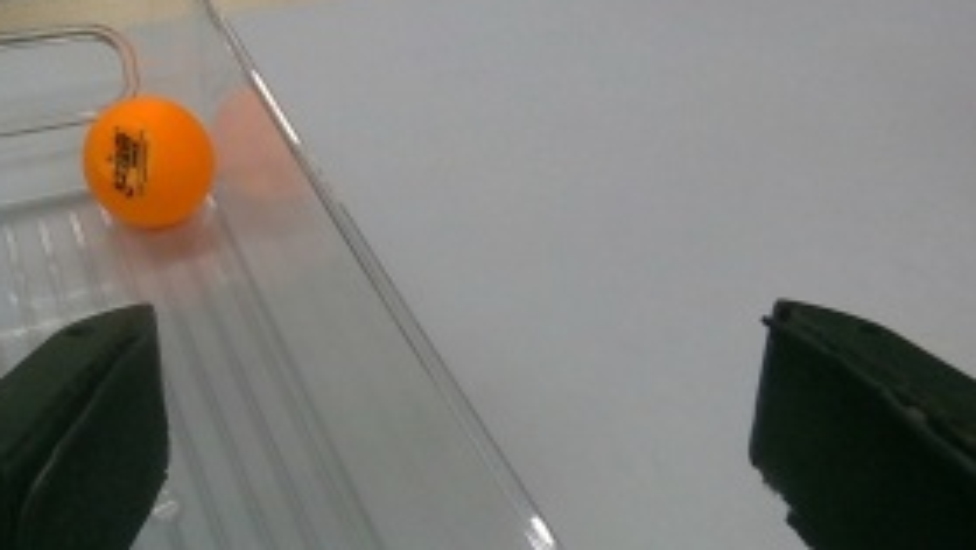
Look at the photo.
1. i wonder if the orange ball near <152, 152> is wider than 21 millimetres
yes
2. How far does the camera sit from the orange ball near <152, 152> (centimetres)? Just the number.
22.6
